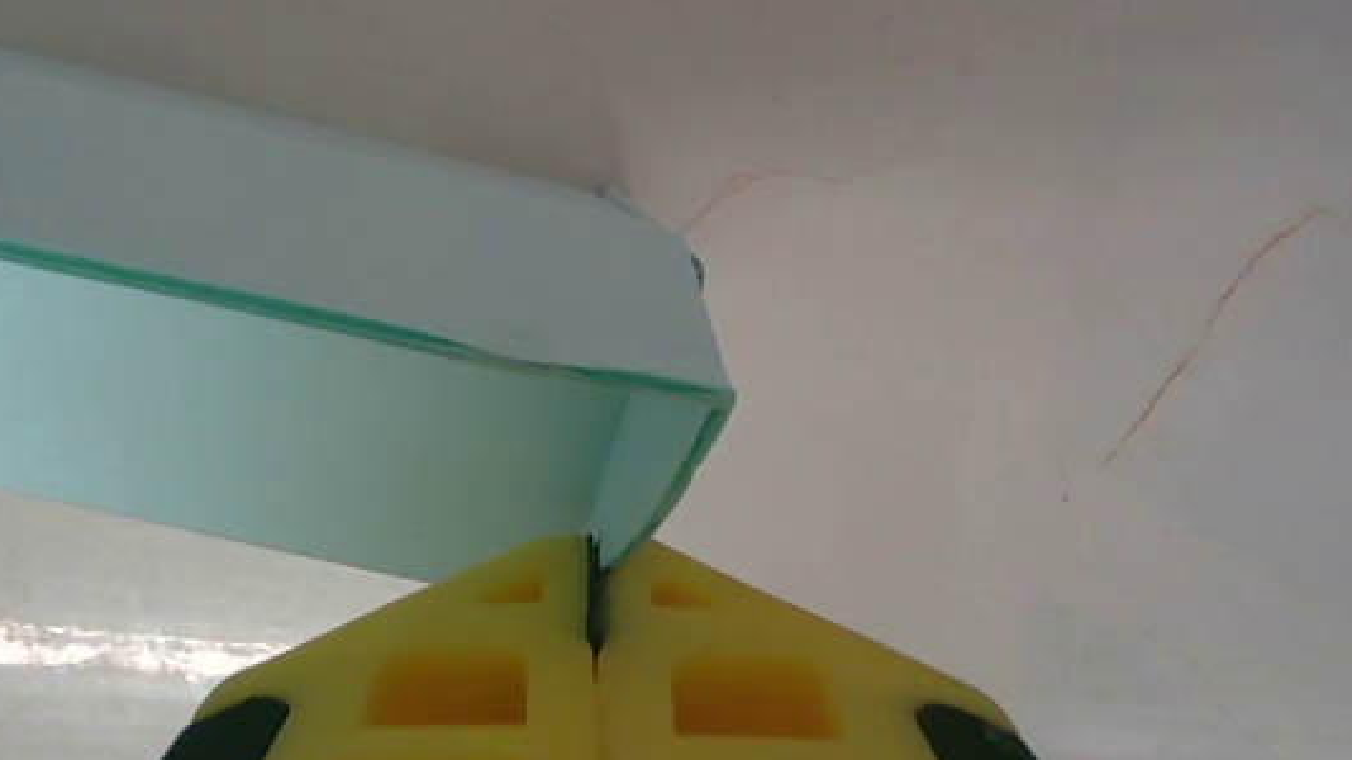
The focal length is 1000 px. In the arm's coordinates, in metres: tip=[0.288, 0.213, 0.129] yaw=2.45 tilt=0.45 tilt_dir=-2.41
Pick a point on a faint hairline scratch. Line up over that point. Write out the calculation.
Faint hairline scratch: pixel (1345, 219)
Where the gripper would land: (558, 386)
Gap right in the image: about 0.173 m
Gap up in the image: about 0.036 m
Image right, in the arm's axes = (cos(yaw), sin(yaw)) = (cos(2.45), sin(2.45)) = (-0.770, 0.638)
Image up, in the arm's axes = (-sin(yaw), cos(yaw)) = (-0.638, -0.770)
Move = gap right * image right + gap up * image up = 0.173 * (-0.770, 0.638) + 0.036 * (-0.638, -0.770) = (-0.156, 0.083) m
New position = tip + move = (0.288, 0.213) + (-0.156, 0.083) = (0.132, 0.296) m
Length of the move = sqrt((-0.156)^2 + 0.083^2) = 0.177 m
Lined up to begin with (within 0.02 m)? 0.177 >= 0.02, so no
